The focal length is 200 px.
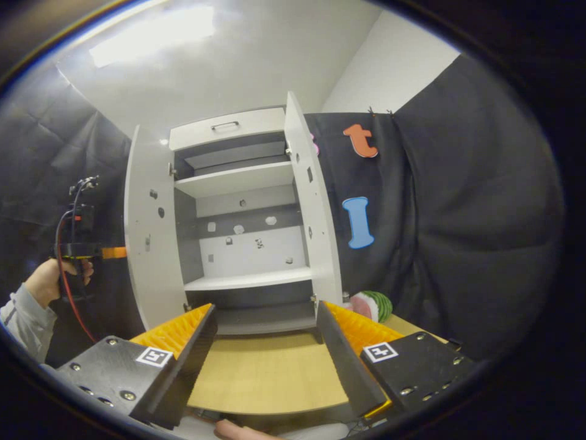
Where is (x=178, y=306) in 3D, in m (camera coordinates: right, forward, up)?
(-0.295, 0.407, -0.263)

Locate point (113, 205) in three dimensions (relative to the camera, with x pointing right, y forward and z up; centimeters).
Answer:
(-70.5, 53.6, 7.3)

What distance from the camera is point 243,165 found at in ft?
2.460

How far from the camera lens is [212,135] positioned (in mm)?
578

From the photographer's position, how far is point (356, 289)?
0.856 m

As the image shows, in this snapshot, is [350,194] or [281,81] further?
[281,81]

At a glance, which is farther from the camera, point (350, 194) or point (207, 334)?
point (350, 194)

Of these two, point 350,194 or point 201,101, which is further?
point 201,101

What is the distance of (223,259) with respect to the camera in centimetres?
75.3

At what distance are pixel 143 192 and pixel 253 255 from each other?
50.7 cm

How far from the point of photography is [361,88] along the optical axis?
45.94 inches

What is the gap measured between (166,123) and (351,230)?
2080 mm

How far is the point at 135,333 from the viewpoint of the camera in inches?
19.13

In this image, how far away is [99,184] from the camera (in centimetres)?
45.7

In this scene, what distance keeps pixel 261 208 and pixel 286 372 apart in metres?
0.658

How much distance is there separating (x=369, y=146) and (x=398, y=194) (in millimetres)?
308

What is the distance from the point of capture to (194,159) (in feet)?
2.137
